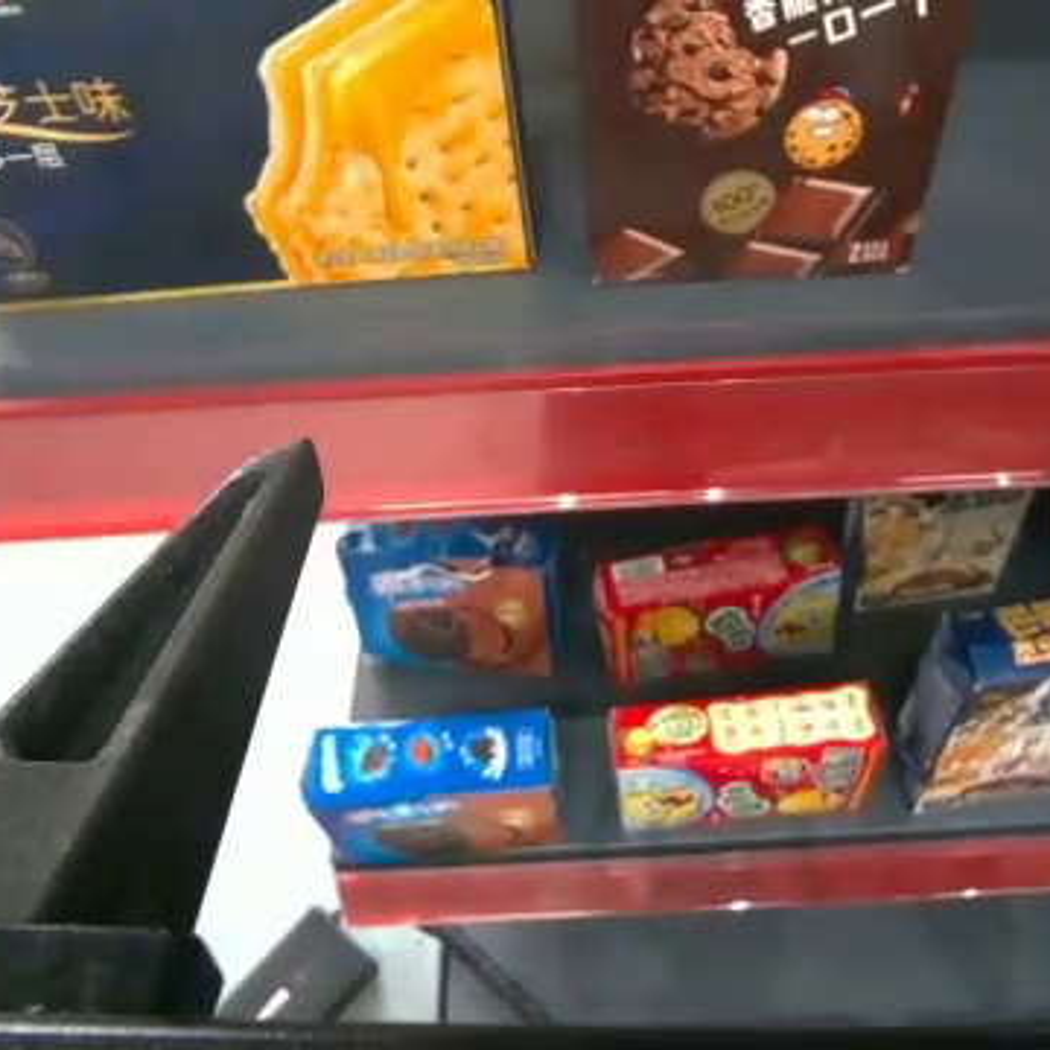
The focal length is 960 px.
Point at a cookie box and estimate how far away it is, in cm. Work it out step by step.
Pixel: (430, 788)
Opposite edges: (307, 800), (552, 780)
Size in the image = √((552 - 307)² + (800 - 780)²) = 246 px
Actual size ≈ 13.5 cm
Distance = focal length · actual size / size in the image = 960 · 13.5 / 246 = 52.7 cm
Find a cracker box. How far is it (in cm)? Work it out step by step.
Pixel: (774, 753)
Opposite edges: (617, 771), (884, 743)
Size in the image = √((884 - 617)² + (771 - 743)²) = 268 px
Actual size ≈ 15.2 cm
Distance = focal length · actual size / size in the image = 960 · 15.2 / 268 = 54.4 cm
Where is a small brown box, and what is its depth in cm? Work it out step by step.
Pixel: (762, 100)
Opposite edges: (590, 142), (937, 142)
Size in the image = 937 - 590 = 347 px
Actual size ≈ 9.2 cm
Distance = focal length · actual size / size in the image = 960 · 9.2 / 347 = 25.5 cm
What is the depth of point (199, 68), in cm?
23.2
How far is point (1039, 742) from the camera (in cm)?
54.3
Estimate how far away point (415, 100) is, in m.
0.244
